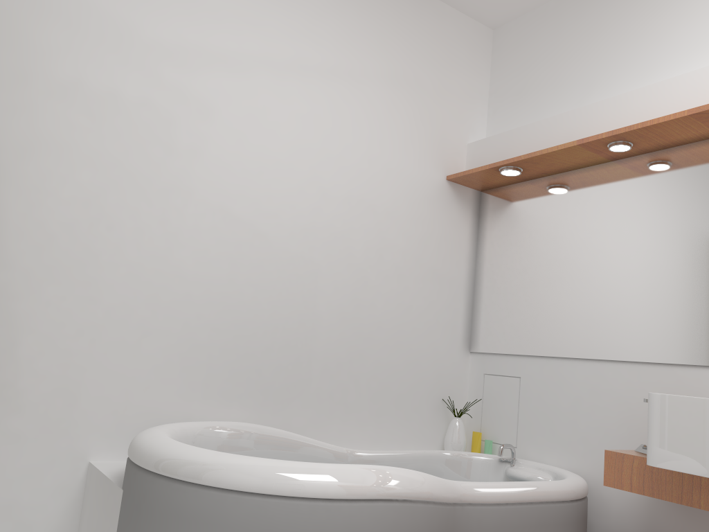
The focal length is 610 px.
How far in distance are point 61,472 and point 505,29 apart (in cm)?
309

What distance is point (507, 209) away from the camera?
3223mm

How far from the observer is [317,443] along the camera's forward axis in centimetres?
246

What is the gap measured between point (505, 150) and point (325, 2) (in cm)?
114

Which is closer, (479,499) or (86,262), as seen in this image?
(479,499)

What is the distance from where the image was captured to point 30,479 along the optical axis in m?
2.06

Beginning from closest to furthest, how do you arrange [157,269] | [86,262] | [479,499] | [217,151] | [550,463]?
[479,499] → [86,262] → [157,269] → [217,151] → [550,463]

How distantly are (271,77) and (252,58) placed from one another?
11cm

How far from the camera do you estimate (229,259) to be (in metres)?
2.52

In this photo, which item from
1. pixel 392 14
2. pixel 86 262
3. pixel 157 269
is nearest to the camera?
pixel 86 262

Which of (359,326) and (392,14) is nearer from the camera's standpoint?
(359,326)

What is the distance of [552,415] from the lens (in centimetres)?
279

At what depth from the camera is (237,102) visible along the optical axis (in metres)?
2.59

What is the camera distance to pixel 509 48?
3423 mm

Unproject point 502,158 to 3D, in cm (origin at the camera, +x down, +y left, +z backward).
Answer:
(-55, -75, -313)

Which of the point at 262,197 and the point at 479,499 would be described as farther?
the point at 262,197

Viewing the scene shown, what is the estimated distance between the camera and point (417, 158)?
124 inches

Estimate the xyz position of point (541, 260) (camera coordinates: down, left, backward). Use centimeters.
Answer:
(-3, -91, -298)

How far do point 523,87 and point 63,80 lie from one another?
88.6 inches

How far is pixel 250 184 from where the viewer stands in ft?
8.53

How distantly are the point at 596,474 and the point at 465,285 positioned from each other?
113 cm

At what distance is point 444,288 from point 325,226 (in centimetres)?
78

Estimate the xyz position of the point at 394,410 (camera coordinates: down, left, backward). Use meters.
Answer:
(0.69, -0.19, -2.95)
